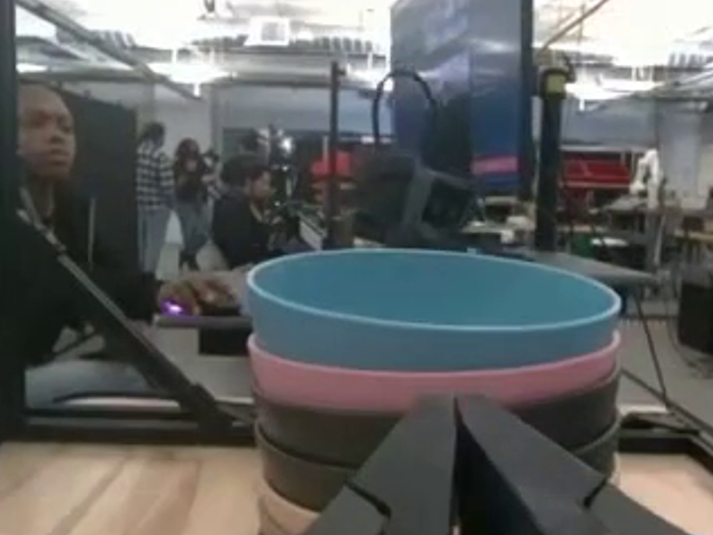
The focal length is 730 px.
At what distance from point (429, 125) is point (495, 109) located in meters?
0.297

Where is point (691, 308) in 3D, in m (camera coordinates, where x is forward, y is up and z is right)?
(4.870, -0.275, 2.268)

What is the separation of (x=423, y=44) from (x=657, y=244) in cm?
433.2

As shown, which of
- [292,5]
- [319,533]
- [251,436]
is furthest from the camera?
[292,5]

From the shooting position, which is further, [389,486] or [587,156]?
[587,156]

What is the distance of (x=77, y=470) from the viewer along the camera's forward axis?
689 mm

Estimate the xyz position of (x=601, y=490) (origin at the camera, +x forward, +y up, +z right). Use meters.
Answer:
(0.071, -0.022, 0.024)

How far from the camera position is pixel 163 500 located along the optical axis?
63.1cm

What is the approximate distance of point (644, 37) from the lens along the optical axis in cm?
524.9

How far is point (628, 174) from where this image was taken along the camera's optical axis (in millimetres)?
5451

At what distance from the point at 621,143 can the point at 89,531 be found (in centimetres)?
561.7

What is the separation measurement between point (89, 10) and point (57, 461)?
536.4 cm

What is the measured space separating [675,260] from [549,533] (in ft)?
18.989

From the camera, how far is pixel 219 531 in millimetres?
577

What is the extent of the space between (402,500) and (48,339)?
809 mm

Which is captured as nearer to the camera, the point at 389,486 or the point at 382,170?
the point at 389,486

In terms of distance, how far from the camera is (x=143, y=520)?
0.592 m

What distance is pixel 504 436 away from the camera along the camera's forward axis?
86 mm

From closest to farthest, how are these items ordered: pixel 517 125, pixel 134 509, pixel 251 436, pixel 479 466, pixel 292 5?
pixel 479 466 < pixel 134 509 < pixel 251 436 < pixel 517 125 < pixel 292 5

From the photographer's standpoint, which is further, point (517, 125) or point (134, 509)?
point (517, 125)

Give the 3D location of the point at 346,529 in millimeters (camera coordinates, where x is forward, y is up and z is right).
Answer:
(65, -23, -1)

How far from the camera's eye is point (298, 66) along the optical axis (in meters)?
5.439

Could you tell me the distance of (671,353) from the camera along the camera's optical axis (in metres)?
4.865
